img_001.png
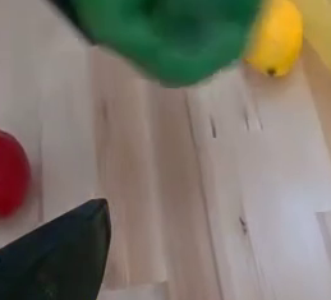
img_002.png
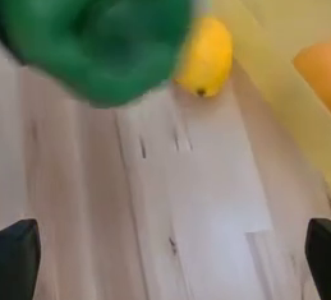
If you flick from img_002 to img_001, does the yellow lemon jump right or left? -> right
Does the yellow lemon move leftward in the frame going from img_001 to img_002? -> yes
